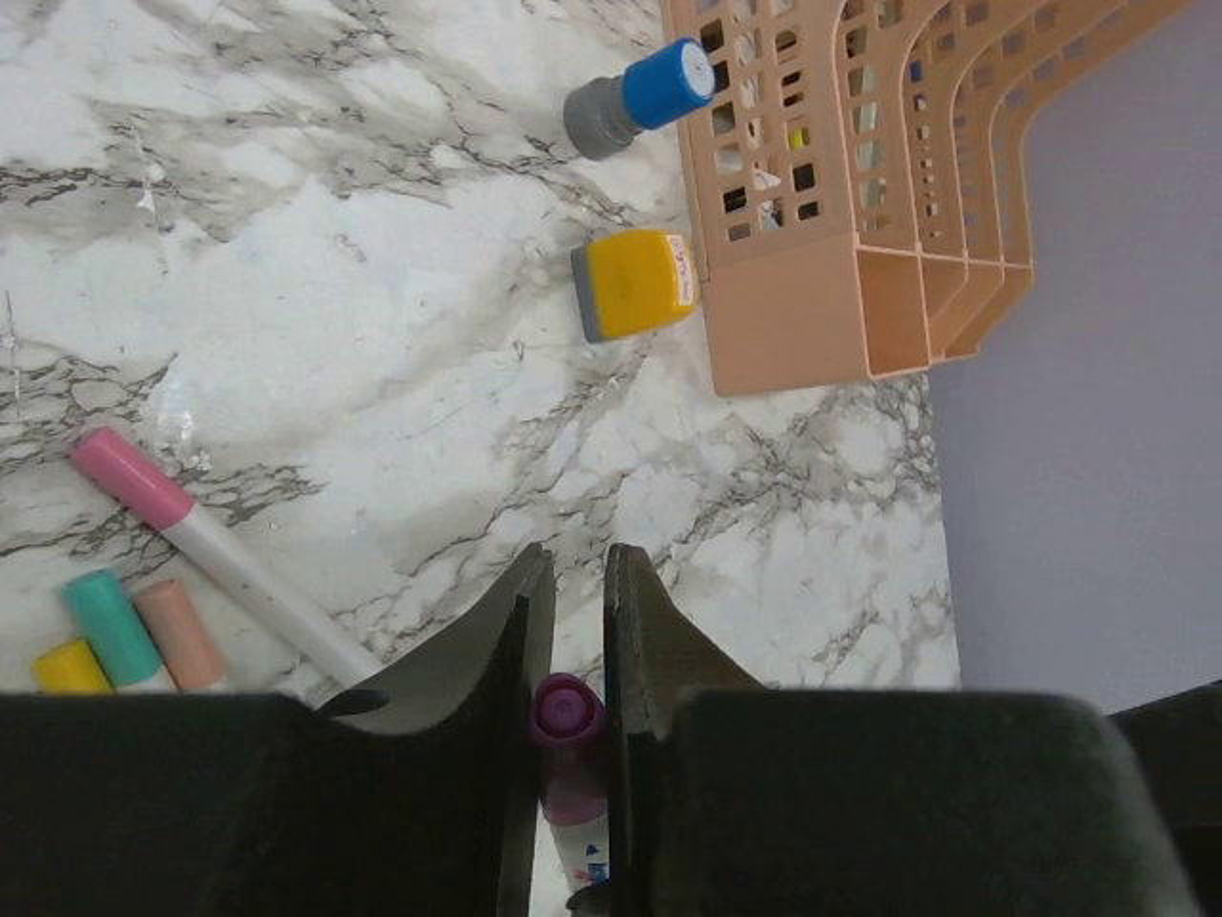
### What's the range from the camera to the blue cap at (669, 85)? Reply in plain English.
The blue cap at (669, 85) sits 302 millimeters from the camera.

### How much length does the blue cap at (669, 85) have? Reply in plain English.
End to end, the blue cap at (669, 85) spans about 39 millimeters.

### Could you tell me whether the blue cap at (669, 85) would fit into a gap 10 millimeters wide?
Nope.

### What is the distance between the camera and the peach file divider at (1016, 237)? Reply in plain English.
Looking through the camera, the peach file divider at (1016, 237) is about 569 millimeters away.

